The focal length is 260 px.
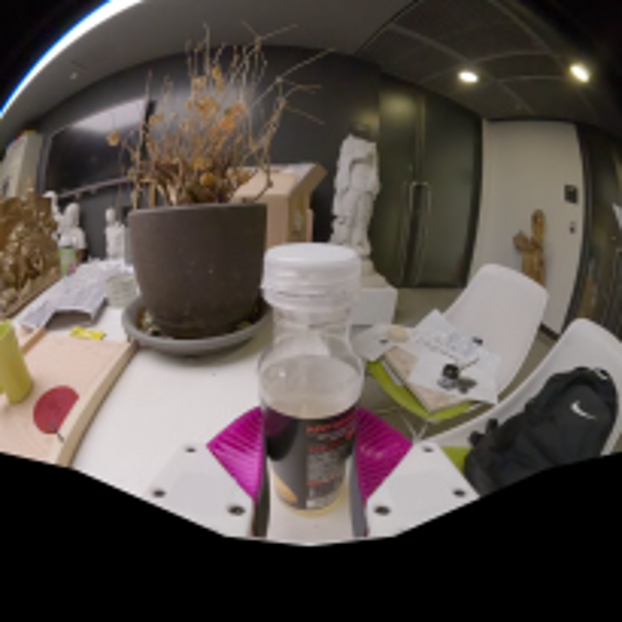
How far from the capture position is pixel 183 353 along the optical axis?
331mm

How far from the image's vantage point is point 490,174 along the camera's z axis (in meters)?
2.649

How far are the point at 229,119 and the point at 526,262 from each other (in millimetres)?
3110

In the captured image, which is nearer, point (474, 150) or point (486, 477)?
point (486, 477)

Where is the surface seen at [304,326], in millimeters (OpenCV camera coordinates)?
(-2, 5, 93)

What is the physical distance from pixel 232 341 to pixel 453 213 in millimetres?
3476

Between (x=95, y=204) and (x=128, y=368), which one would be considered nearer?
(x=128, y=368)

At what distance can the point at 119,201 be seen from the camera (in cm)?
189.0

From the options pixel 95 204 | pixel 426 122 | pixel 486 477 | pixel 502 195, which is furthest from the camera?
pixel 502 195

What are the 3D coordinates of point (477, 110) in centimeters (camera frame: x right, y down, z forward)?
(226.5, -268.7, 216.7)

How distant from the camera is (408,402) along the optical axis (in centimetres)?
70.0

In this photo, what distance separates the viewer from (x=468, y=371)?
2.538 ft

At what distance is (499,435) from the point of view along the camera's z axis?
44.5cm

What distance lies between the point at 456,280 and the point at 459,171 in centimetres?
153.7

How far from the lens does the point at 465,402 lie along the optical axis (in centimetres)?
65.2

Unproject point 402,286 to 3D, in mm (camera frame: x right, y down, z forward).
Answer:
(1139, -301, 3180)

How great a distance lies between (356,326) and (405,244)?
1.415 metres

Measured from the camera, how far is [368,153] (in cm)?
180.0

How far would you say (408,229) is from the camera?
2867 millimetres

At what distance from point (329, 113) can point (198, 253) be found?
253.6 cm

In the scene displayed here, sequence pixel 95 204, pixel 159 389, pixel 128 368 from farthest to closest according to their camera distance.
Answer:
1. pixel 95 204
2. pixel 128 368
3. pixel 159 389

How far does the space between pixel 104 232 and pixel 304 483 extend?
2.907 meters

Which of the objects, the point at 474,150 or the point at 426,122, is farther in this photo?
the point at 474,150
